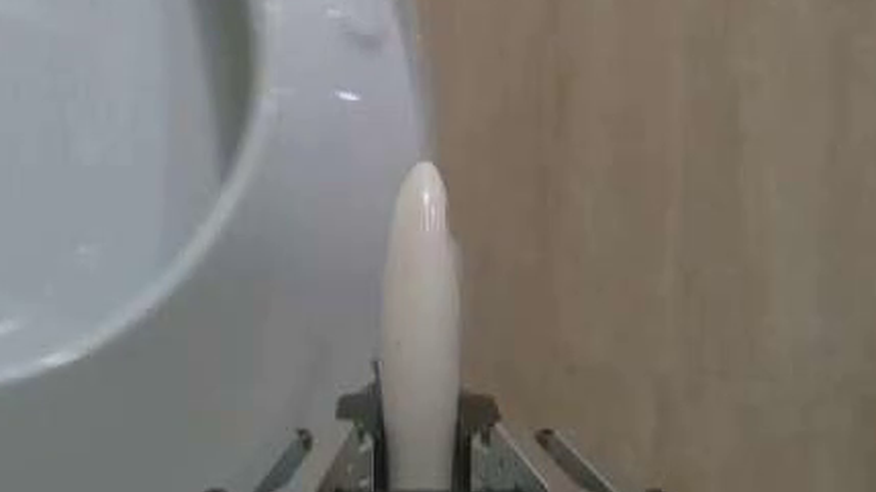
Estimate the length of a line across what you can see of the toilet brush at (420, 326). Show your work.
Real size: about 2.0 cm
Opposite edges: (382, 326), (460, 326)
Size in pixels = 460 - 382 = 78 px
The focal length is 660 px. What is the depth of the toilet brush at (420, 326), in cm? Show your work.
Distance = focal length * real size / size in pixels = 660 * 2.0 / 78 = 16.9 cm
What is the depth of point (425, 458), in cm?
16.4
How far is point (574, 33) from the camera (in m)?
0.640
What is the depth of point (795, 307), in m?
0.474
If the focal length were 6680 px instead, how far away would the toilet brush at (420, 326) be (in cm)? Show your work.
Distance = focal length * real size / size in pixels = 6680 * 2.0 / 78 = 171.3 cm
